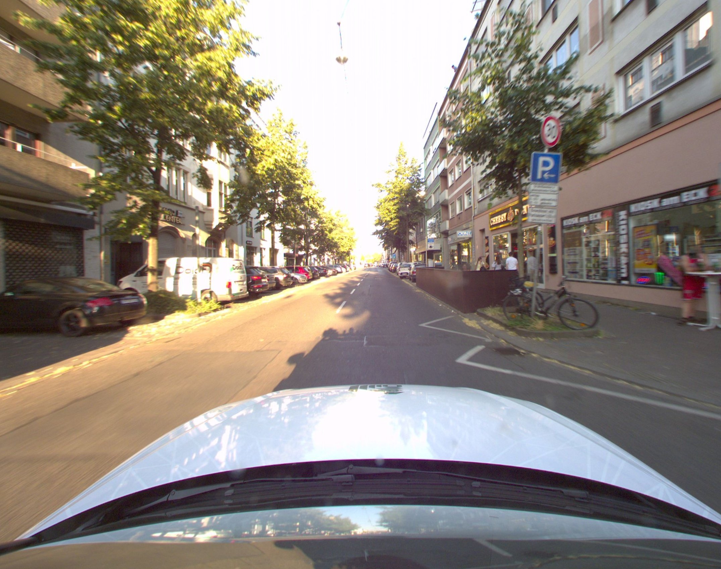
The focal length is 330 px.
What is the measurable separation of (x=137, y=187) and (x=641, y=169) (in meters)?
13.7

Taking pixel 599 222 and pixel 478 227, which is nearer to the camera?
pixel 599 222

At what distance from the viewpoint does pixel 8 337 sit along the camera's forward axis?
306 inches

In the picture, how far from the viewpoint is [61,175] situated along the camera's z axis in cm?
1144

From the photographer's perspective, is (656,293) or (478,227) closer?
(656,293)

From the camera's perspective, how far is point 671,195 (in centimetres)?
725

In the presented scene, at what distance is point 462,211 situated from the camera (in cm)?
2487

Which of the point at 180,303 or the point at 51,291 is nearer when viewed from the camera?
the point at 51,291

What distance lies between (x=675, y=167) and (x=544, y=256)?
20.2 feet

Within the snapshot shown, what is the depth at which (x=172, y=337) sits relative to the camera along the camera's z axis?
7.59 metres

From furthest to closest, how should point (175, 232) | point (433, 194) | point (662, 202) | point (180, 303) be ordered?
point (433, 194) > point (175, 232) > point (180, 303) > point (662, 202)

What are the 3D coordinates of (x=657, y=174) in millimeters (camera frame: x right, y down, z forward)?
(7295, -2646, 7559)

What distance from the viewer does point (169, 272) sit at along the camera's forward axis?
12.7 metres

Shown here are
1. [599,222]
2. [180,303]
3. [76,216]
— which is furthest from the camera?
[76,216]

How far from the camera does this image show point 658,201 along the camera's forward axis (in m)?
7.63

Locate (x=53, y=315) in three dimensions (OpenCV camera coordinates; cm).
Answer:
(-699, 68, 776)

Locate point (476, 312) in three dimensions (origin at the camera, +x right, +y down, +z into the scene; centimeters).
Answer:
(336, 79, 936)

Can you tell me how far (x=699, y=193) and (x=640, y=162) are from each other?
71.1 inches

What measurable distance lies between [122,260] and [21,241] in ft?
21.5

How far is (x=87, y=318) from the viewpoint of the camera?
7.72 metres

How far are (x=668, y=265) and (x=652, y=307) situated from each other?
1.13 metres

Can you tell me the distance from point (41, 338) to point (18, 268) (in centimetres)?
797

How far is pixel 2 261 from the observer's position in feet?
36.4
